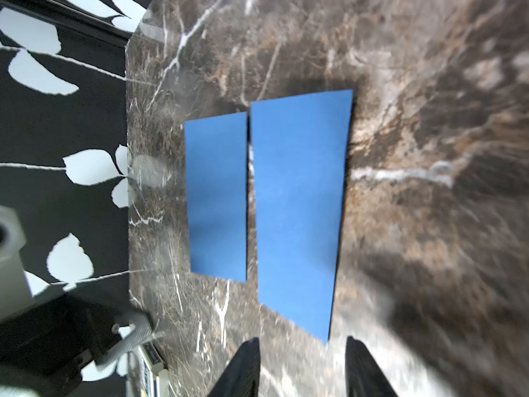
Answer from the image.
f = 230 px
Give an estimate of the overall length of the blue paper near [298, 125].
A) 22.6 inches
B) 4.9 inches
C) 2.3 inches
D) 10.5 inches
B

